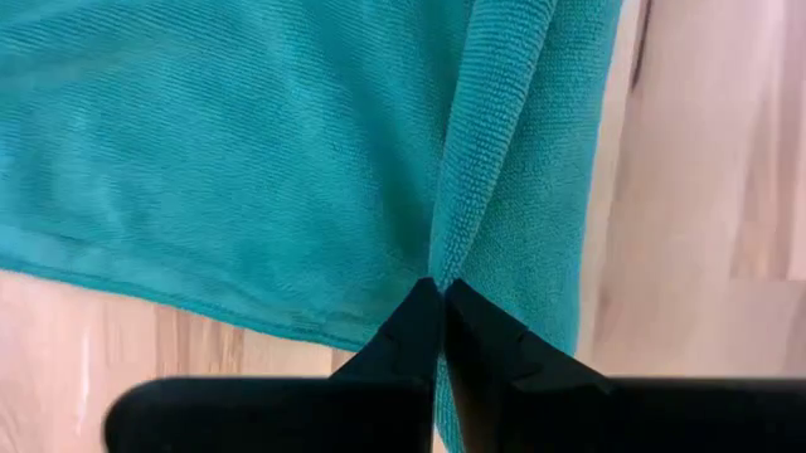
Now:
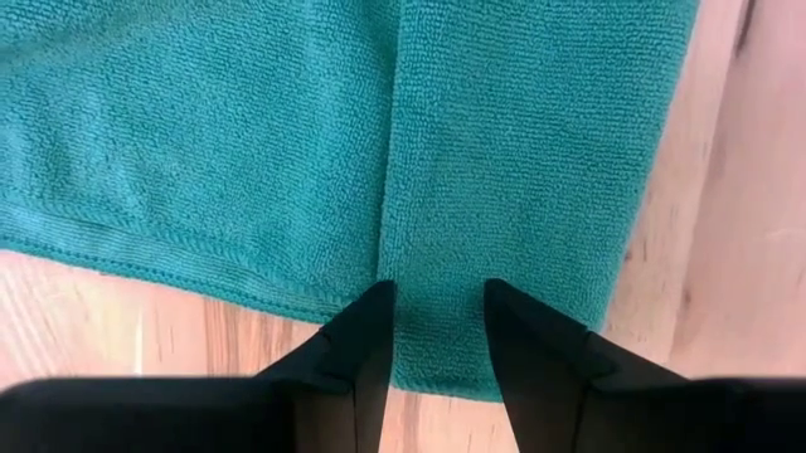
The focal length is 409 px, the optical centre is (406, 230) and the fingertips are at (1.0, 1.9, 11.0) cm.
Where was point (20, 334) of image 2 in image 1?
out of view
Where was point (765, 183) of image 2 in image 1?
[664, 194]
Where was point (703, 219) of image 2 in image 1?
[615, 226]
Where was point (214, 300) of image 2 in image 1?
[181, 312]
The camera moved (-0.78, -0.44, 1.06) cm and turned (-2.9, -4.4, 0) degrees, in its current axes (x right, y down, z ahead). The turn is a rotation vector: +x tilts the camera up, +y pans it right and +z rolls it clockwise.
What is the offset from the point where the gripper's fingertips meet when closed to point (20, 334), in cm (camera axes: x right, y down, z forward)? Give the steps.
Same point in image 1: out of view, so can't triangulate
Depth ≈ 13.2 cm
Right of the camera = (x - centre x) * depth / focal length = (20 - 406) * 13.2 / 409 = -12.5 cm
Down from the camera = (y - centre y) * depth / focal length = (334 - 230) * 13.2 / 409 = 3.4 cm
From the fingertips = (right, down, depth) - fingertips = (-12.5, 3.4, 13.2) - (1.0, 1.9, 11.0) = (-13.5, 1.5, 2.2) cm
Between the fingers? no
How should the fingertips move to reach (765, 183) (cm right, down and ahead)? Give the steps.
Same point in image 1: (664, 194)
Lens distortion: small
Without the rotation = (664, 194) rotated by (2.9, 4.4, 0) degrees = (712, 170)
Parallax in x = 712 - 765 = -53 px
Pixels from centre = 712 - 406 = 306 px
Depth = (focal length * move right - pixels from centre * move ahead) / parallax = (409 * (-0.78) - 306 * 1.06) / (-53) = (-319.02 - 324.36) / (-53) = -643.38 / (-53) = 12.1 cm
Right of the camera ≈ 10.8 cm
Down from the camera ≈ -1.4 cm
From the fingertips = (right, down, depth) - fingertips = (10.8, -1.4, 12.1) - (1.0, 1.9, 11.0) = (9.8, -3.3, 1.1) cm
Between the fingers? no
